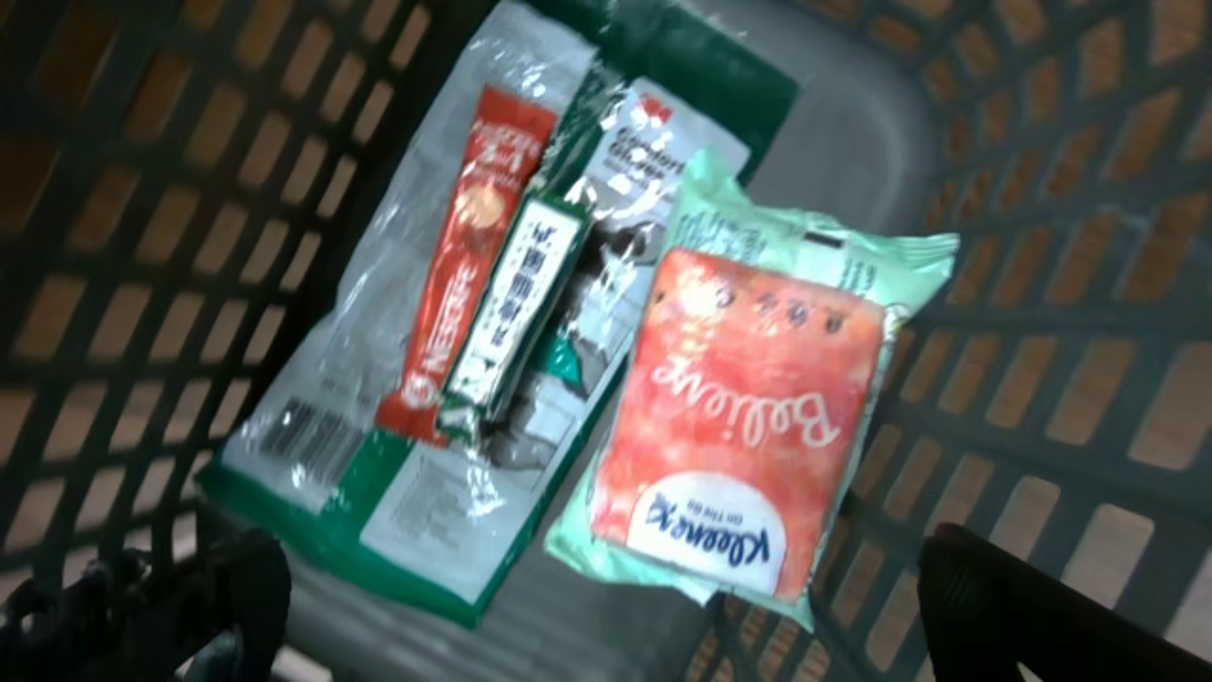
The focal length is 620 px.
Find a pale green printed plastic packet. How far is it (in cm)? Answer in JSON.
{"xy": [891, 268], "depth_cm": 16.7}
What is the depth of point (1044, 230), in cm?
17.9
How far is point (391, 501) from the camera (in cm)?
27.2
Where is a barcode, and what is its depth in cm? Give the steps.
Pixel: (313, 438)
Opposite edges: (276, 419), (349, 460)
Size in the image = √((349 − 276)² + (460 − 419)²) = 84 px
Real size ≈ 3.6 cm
Distance = focal length × real size ÷ size in the image = 620 × 3.6 ÷ 84 = 26.6 cm
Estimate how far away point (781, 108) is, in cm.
27.1
